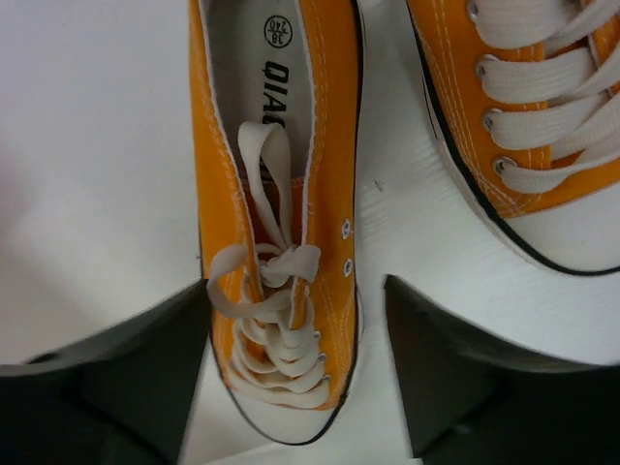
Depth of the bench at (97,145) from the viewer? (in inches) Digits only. 7.8
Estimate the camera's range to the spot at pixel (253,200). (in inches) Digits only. 5.3
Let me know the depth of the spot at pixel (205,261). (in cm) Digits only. 17.4
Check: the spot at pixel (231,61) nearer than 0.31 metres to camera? Yes
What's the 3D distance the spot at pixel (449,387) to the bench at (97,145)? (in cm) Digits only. 20.2
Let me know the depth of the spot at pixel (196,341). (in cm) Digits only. 12.1
